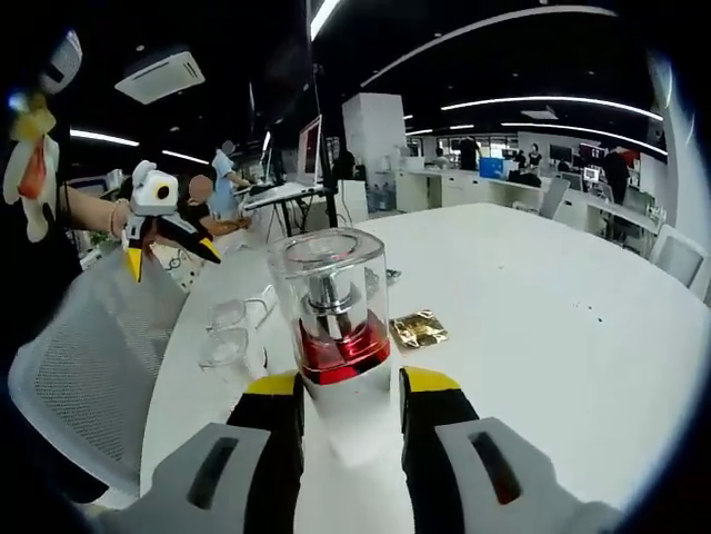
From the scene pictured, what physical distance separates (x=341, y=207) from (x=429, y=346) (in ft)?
6.961

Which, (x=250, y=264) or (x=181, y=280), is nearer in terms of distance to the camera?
(x=250, y=264)

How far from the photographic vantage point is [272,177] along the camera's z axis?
153.5cm

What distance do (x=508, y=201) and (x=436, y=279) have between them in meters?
2.671

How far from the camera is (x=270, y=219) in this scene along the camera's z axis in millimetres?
1803

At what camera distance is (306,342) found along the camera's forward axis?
78 millimetres

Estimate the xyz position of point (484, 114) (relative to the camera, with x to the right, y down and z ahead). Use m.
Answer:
(3.355, -3.886, 4.287)

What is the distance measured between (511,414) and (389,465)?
11.7 cm

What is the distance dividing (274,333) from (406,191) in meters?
3.702

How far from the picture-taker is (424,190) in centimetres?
363.6

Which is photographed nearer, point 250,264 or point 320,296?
point 320,296

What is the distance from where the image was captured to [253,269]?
1.691ft

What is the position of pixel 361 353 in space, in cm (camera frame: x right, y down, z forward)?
(0.3, 3.1, 8.1)

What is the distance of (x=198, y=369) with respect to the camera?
0.762ft

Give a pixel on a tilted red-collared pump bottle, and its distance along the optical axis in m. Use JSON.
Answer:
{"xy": [334, 324], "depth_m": 0.075}

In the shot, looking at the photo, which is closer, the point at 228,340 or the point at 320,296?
the point at 320,296

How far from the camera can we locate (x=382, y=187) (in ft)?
13.604

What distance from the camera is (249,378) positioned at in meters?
0.099
